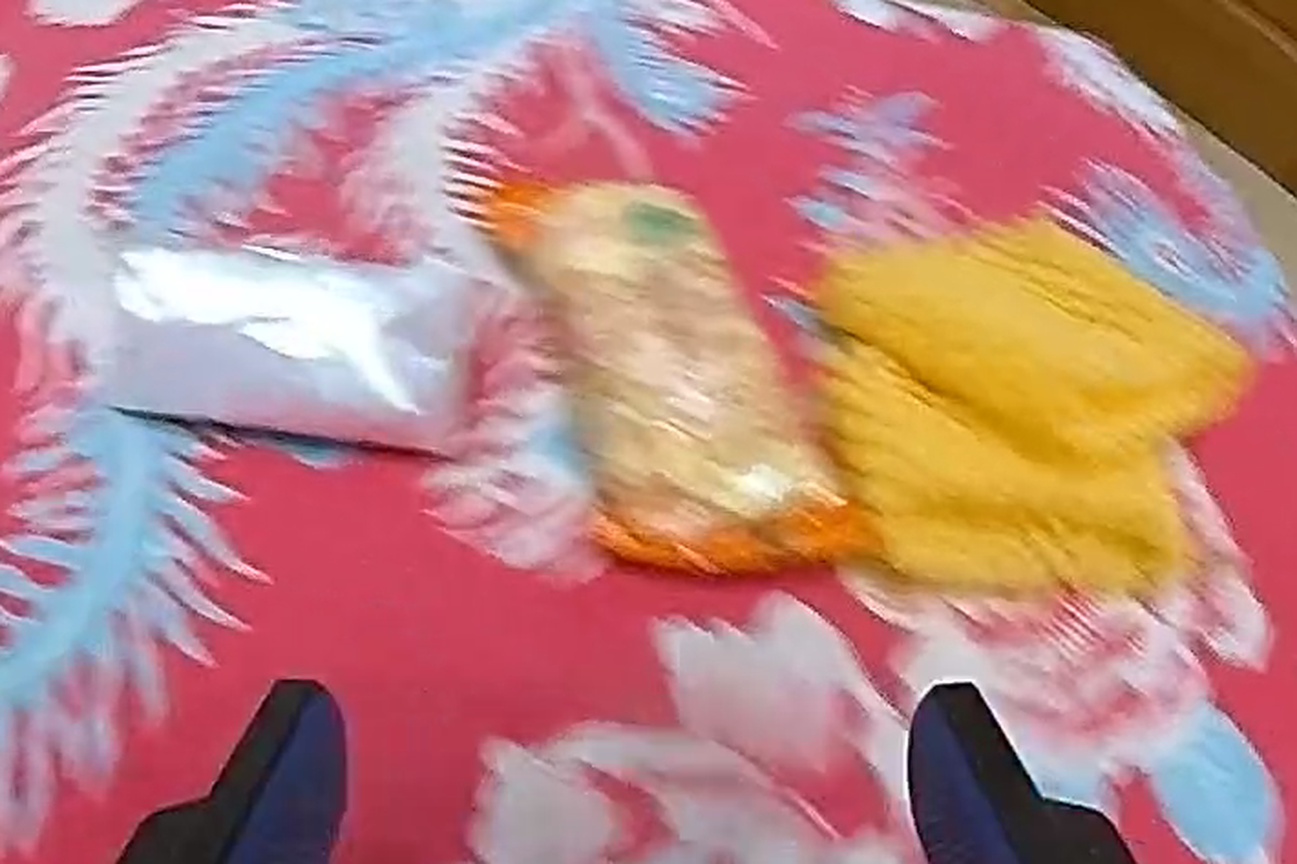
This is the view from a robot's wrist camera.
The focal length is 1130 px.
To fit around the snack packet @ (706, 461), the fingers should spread 4 cm.
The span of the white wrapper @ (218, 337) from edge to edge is 3 cm.
